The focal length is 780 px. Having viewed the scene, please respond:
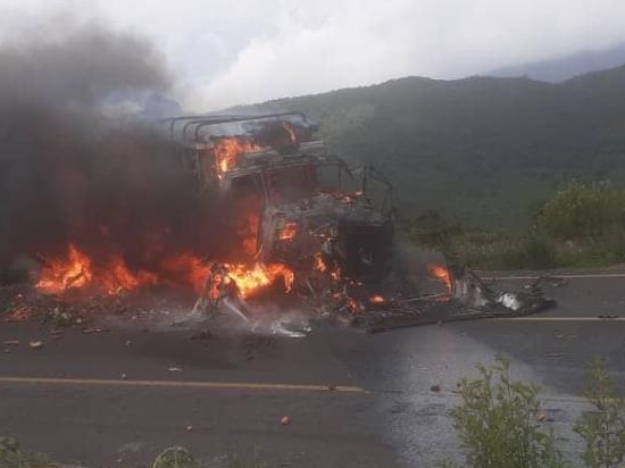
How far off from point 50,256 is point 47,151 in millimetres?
1881

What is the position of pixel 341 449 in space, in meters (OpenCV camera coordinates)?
(0.22, 1.62, 5.85)

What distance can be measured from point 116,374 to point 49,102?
7.53 meters

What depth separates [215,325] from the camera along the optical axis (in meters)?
10.4

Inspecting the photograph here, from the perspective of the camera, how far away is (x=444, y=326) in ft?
31.8

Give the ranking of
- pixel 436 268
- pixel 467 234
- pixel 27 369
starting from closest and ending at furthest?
pixel 27 369 → pixel 436 268 → pixel 467 234

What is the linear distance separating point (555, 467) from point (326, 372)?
4.52m

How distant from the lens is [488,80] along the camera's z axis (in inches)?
2890

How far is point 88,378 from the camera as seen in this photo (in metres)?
8.33

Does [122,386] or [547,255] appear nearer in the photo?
[122,386]

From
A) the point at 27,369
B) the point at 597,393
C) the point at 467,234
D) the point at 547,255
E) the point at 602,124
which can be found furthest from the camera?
the point at 602,124

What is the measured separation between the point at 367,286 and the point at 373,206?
1.63m

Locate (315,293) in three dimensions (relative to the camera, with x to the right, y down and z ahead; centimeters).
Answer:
(4, 82, 1073)

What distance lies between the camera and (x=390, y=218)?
37.4 feet

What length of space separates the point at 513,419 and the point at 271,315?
22.7ft

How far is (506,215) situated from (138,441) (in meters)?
40.8

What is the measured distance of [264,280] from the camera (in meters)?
11.1

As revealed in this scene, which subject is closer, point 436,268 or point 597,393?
point 597,393

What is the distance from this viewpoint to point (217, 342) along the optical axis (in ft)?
31.5

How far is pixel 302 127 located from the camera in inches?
509

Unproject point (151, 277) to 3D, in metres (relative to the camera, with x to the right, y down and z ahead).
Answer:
(-2.62, 0.71, 12.70)

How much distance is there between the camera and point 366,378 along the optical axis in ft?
25.2

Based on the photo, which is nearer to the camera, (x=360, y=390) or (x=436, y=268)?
(x=360, y=390)
